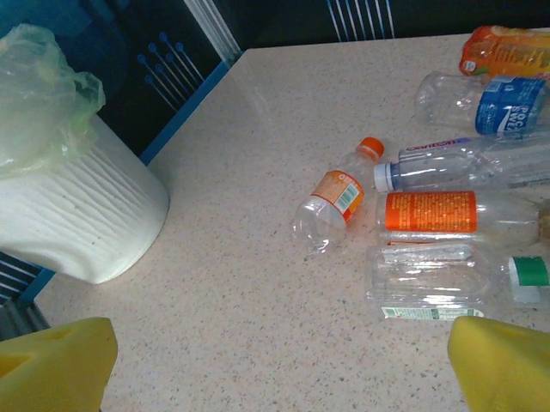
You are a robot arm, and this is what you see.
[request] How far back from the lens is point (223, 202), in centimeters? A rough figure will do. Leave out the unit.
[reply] 53
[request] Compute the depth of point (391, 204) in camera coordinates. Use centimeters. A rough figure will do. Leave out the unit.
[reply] 32
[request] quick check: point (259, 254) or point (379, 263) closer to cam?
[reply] point (379, 263)
